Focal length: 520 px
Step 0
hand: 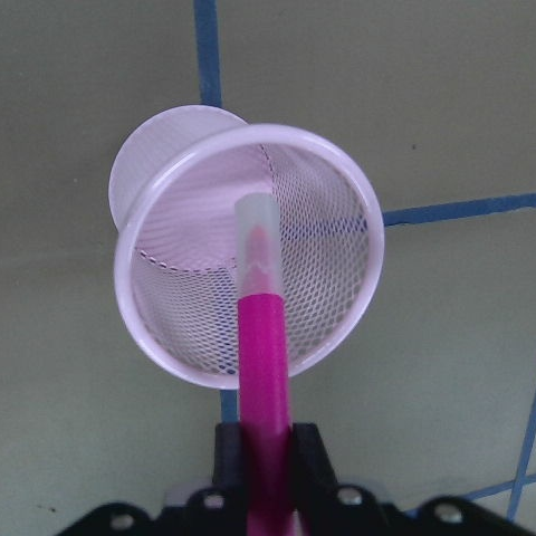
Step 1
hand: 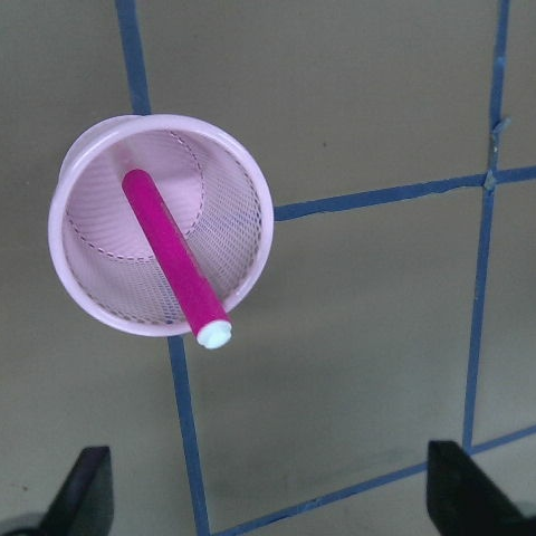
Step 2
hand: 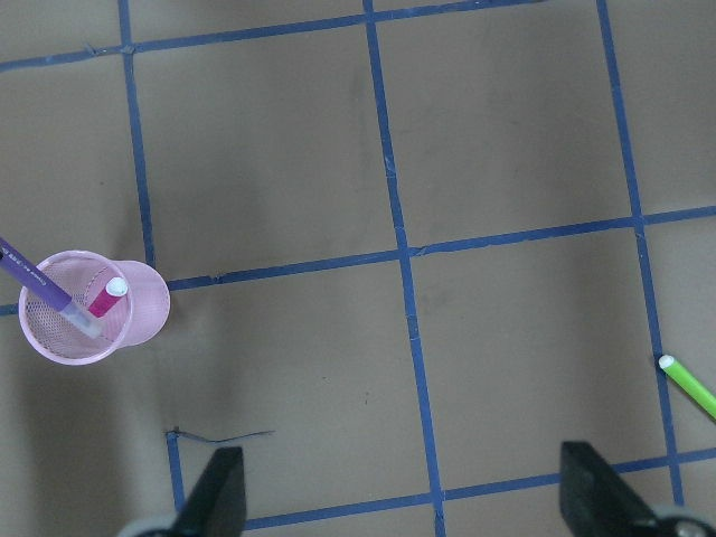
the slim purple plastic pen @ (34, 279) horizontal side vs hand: left
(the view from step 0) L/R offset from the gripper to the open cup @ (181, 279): 3 cm to the left
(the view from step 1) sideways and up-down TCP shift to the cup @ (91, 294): 7 cm to the left and 4 cm up
